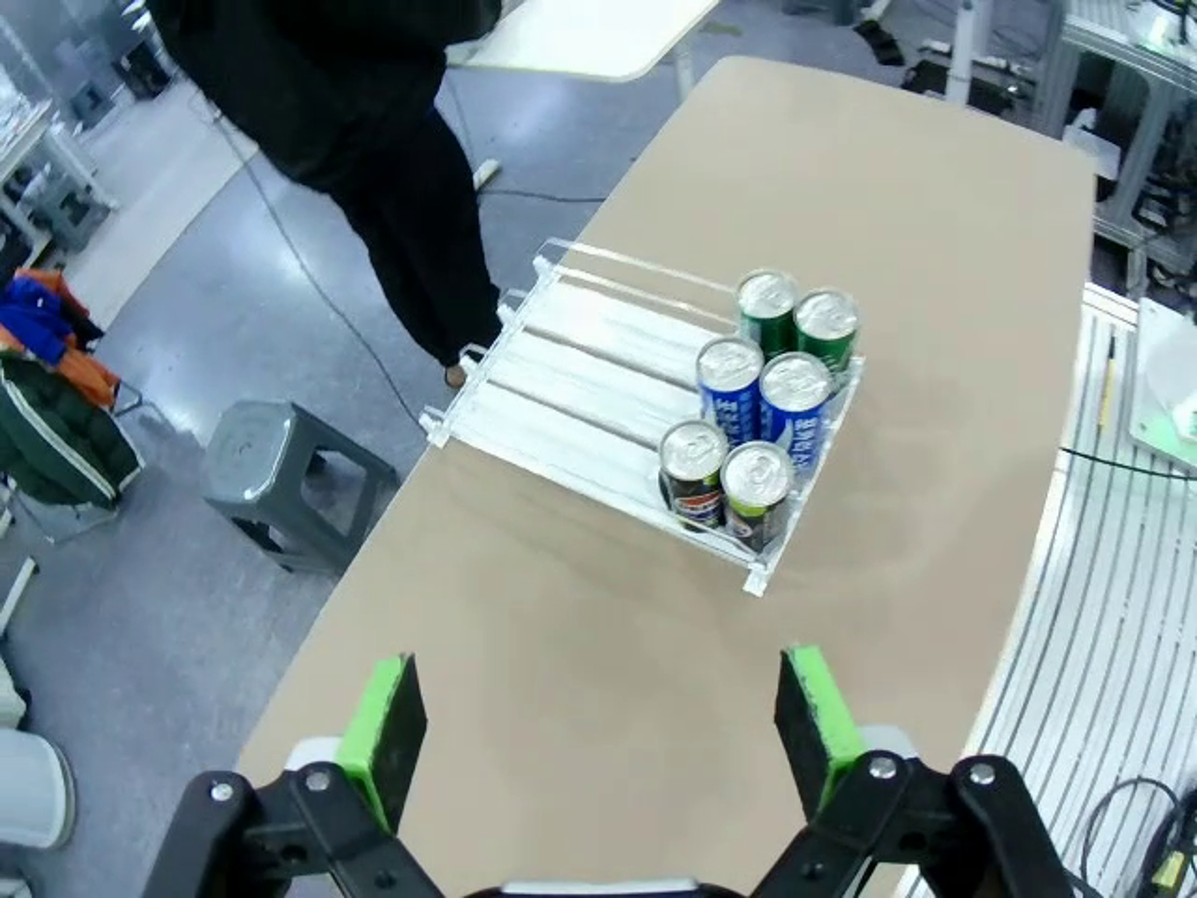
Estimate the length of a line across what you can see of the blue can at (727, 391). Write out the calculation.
True size ≈ 4.4 cm
Endpoints: (700, 391), (758, 391)
Apparent size = 758 - 700 = 58 px
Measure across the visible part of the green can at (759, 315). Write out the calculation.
True size ≈ 4.4 cm
Endpoints: (739, 315), (793, 315)
Apparent size = 793 - 739 = 54 px
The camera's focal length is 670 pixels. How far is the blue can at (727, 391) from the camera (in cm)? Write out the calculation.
Distance = focal length × true size / apparent size = 670 × 4.4 / 58 = 50.8 cm
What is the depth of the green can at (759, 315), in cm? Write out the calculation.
Distance = focal length × true size / apparent size = 670 × 4.4 / 54 = 54.6 cm
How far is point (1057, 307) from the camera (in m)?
0.617
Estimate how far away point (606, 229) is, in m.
0.786
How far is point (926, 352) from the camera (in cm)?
62.7
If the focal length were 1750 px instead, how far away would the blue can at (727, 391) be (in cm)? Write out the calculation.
Distance = focal length × true size / apparent size = 1750 × 4.4 / 58 = 132.8 cm
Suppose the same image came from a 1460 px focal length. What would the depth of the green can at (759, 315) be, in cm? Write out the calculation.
Distance = focal length × true size / apparent size = 1460 × 4.4 / 54 = 119.0 cm
